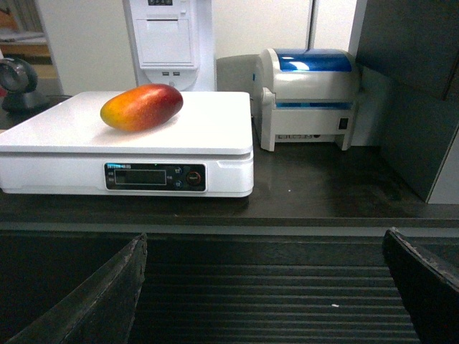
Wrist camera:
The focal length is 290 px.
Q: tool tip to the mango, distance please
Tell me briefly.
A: Something like 327 mm.
